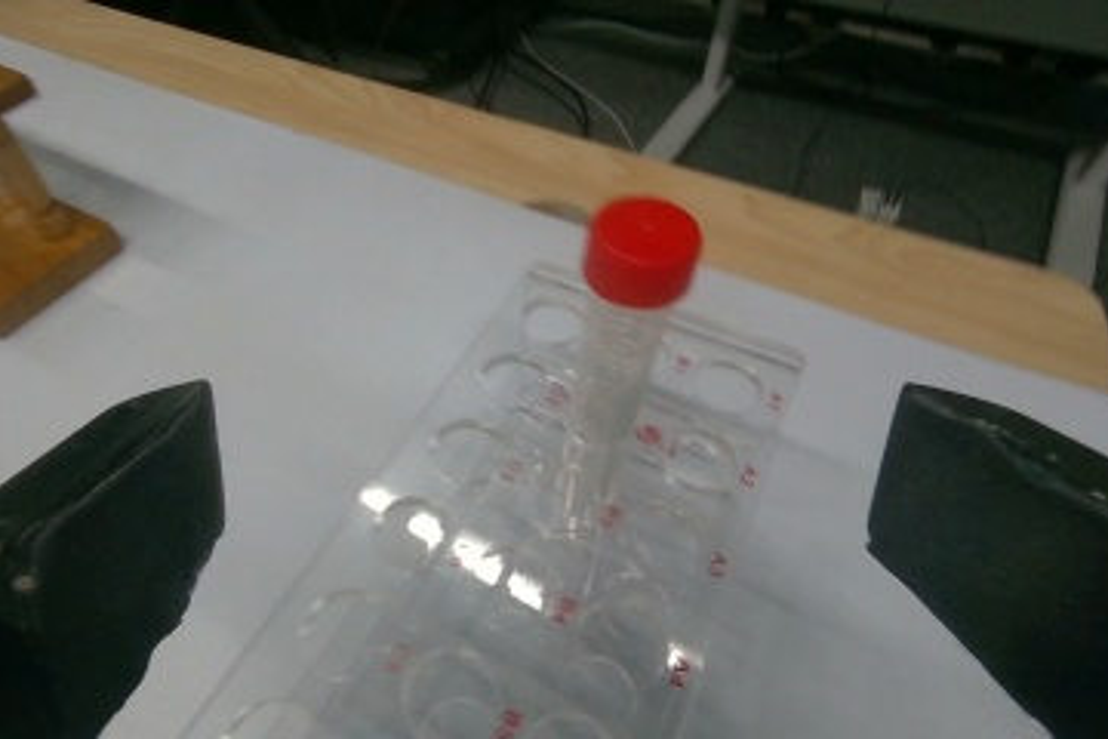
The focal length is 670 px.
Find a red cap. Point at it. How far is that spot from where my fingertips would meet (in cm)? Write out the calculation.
Where the fingertips would meet: at (528, 420), depth ≈ 11.2 cm
Red cap: at (647, 238), depth ≈ 11.9 cm
Forward = object depth − fingertip depth = 11.9 − 11.2 = 0.7 cm
Right of the fingertips ≈ 2.2 cm
Down from the fingertips ≈ -3.2 cm
Straight-line distance = √(forward² + right² + down²) = √(0.7² + 2.2² + (-3.2)²) = 3.9 cm
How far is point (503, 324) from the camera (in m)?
0.184
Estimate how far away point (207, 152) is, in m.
0.367
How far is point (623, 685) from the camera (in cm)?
12.4
